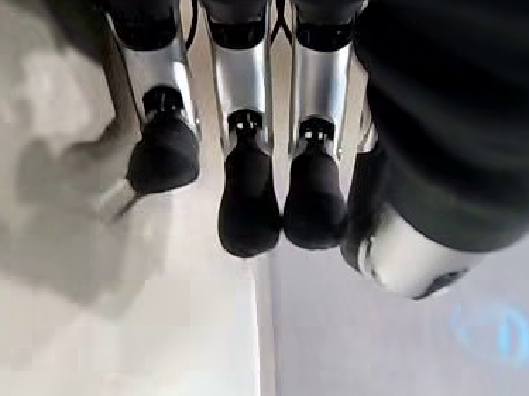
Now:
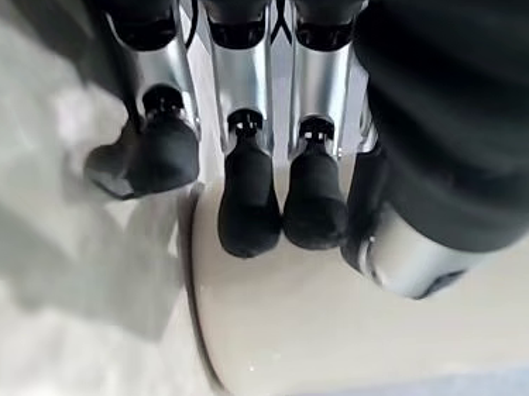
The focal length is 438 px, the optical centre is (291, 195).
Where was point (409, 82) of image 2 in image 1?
on the gripper
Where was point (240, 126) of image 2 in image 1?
on the gripper
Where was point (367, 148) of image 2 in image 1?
on the gripper
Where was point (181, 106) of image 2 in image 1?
on the gripper
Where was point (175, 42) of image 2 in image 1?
on the gripper
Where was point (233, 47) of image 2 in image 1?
on the gripper
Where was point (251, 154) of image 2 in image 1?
on the gripper
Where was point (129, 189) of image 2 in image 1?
on the gripper
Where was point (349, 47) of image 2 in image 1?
on the gripper
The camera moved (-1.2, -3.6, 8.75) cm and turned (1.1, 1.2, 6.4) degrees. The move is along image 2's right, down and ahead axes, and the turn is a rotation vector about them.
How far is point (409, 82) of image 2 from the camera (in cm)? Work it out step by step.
In image 1: it moves with the camera, so can't triangulate
Depth by eye: about 6.7 cm
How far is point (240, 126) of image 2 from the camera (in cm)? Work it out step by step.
In image 1: it moves with the camera, so can't triangulate
Depth by eye: about 15.0 cm
